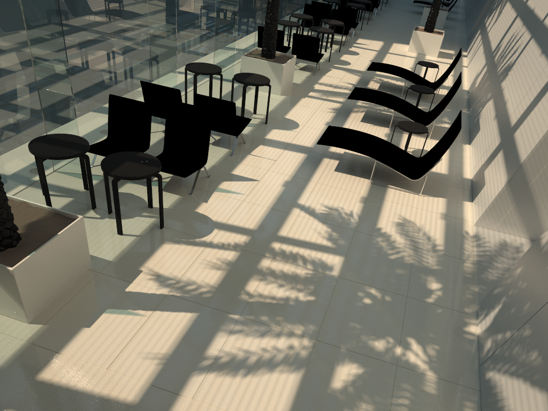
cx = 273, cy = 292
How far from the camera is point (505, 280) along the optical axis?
5.02 m

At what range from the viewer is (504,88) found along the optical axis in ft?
29.5

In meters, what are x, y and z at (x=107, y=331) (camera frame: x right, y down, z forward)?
(-1.59, 0.37, 4.44)

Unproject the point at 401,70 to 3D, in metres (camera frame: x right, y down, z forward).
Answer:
(3.21, -5.60, 11.78)

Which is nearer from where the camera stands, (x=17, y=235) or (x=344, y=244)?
(x=17, y=235)

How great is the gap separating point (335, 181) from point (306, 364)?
3.99m

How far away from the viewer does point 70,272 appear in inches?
189

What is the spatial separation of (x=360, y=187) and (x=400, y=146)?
220 cm

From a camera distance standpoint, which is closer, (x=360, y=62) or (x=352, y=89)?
(x=352, y=89)

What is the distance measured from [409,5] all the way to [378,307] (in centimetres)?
2546

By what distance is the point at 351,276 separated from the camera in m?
5.58

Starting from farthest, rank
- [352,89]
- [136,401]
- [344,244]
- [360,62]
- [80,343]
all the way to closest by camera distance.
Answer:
[360,62]
[352,89]
[344,244]
[80,343]
[136,401]

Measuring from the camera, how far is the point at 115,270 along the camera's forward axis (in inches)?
203

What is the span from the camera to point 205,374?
4192mm

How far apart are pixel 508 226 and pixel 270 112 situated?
206 inches

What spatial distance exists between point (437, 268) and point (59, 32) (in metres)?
5.33

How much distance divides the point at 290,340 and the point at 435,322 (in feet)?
5.51

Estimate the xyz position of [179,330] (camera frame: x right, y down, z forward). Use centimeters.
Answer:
(-93, 37, 457)

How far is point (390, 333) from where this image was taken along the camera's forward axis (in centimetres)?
490

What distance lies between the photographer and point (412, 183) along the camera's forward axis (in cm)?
779

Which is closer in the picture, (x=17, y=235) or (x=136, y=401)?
(x=136, y=401)

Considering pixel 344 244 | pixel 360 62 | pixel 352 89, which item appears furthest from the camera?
pixel 360 62

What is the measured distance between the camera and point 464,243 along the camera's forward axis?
21.3 ft
